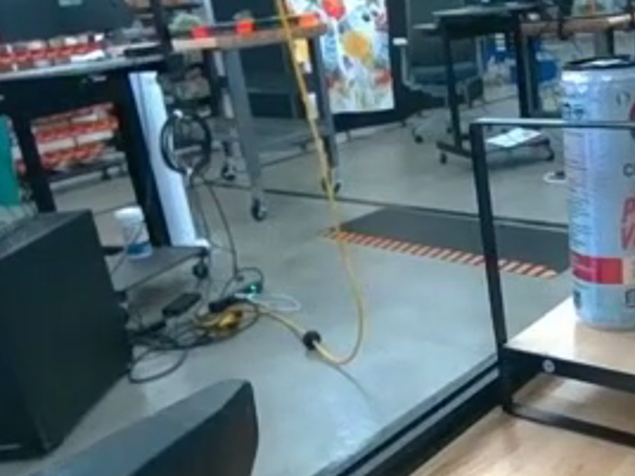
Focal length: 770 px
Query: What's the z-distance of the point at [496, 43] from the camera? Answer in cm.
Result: 526.4 centimetres
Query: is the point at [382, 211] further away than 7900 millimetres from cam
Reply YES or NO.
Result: NO
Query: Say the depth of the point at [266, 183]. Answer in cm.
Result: 519.4 centimetres
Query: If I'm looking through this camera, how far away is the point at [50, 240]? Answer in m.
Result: 2.328 metres
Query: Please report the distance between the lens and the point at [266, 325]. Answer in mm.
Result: 2828 millimetres
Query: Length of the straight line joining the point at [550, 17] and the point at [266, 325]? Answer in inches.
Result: 101.4 inches
